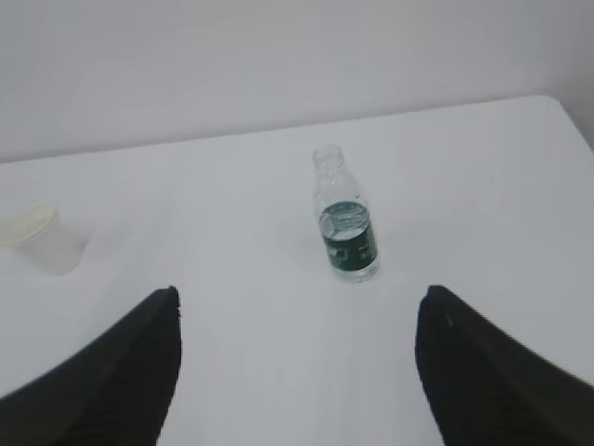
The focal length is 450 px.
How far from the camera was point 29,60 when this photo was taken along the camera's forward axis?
71.2cm

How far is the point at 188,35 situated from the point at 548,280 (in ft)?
1.906

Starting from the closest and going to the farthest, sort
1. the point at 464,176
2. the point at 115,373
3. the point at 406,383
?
the point at 115,373 → the point at 406,383 → the point at 464,176

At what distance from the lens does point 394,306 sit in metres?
0.494

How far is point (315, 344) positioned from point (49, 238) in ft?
1.214

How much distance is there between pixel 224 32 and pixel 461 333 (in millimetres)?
674

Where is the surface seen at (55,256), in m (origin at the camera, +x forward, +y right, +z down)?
(0.605, -0.321, 0.066)

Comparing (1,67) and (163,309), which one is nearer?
(163,309)

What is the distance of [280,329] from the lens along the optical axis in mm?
500

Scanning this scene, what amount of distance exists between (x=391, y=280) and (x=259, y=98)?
40.4 cm

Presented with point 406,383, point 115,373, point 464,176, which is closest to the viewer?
point 115,373

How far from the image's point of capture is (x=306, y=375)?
1.490 feet

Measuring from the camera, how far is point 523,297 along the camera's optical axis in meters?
0.470

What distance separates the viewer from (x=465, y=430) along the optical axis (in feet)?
0.312

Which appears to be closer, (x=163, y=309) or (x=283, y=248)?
(x=163, y=309)

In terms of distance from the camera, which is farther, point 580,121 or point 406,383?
point 580,121

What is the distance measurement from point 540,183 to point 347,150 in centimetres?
26.9

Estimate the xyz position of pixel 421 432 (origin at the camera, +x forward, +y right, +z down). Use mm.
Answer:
(396, 105, 194)

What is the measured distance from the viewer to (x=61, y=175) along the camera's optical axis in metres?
0.793

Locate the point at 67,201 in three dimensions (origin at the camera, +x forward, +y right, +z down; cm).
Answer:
(73.8, -37.3, -0.9)

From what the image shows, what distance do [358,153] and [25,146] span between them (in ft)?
1.960

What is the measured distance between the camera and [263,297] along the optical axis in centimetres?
53.7

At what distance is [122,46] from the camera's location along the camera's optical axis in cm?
70.1
